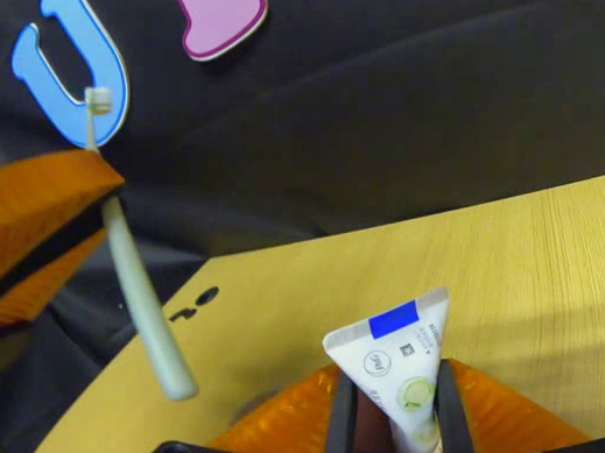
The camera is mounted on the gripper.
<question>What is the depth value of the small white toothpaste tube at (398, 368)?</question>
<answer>I'd say 4.6 inches.</answer>
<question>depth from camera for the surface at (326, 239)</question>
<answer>Somewhere near 25.3 inches.</answer>
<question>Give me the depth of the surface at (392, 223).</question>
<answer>Around 21.8 inches.</answer>
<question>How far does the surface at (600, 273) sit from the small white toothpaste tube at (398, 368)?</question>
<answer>About 10.1 inches, straight-line.</answer>
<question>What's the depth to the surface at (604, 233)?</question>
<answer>It's 10.9 inches away.</answer>
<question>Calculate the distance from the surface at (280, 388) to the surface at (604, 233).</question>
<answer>About 14.8 inches apart.</answer>
